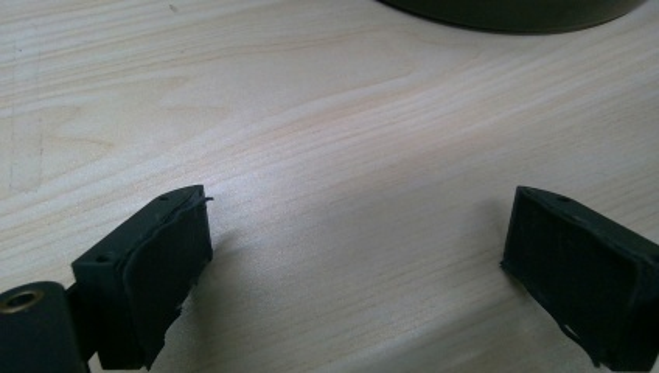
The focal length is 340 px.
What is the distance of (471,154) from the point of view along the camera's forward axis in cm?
11.9

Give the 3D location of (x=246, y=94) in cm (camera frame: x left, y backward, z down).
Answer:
(3.2, -13.1, -3.6)

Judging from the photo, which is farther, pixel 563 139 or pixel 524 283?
pixel 563 139

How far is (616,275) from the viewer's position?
6.0 centimetres

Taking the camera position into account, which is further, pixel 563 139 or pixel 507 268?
pixel 563 139

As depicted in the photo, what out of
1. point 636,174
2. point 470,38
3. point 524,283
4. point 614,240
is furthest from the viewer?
point 470,38

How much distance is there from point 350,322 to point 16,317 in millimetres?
71

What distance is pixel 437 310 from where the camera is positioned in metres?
0.096

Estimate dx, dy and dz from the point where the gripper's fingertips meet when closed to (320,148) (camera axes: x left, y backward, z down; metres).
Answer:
(0.013, -0.006, -0.021)

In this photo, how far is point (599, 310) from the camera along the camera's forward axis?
0.064 meters

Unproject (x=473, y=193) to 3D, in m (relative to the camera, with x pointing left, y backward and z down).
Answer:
(-0.048, -0.112, 0.002)

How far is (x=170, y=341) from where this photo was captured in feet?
0.300

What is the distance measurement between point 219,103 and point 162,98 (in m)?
0.023

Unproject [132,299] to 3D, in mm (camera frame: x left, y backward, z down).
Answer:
(35, -60, 20)

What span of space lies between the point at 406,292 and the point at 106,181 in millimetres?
104

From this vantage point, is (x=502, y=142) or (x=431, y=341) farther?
(x=502, y=142)

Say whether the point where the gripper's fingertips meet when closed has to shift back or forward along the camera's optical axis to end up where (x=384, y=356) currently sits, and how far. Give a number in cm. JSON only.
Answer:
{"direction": "back", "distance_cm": 2.3}

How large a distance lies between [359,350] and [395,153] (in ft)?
0.212

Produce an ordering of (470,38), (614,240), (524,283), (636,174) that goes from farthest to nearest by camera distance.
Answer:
1. (470,38)
2. (636,174)
3. (524,283)
4. (614,240)

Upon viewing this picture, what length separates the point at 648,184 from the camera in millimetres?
114

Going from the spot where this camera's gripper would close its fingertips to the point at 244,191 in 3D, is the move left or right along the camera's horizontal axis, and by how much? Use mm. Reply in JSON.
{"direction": "left", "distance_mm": 38}

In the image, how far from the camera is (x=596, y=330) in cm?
6.5

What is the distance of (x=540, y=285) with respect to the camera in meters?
0.078

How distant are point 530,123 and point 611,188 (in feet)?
0.111

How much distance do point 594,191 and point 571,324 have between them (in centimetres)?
6.3

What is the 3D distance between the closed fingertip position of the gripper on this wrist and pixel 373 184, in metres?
0.010

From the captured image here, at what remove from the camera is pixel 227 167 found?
116 mm
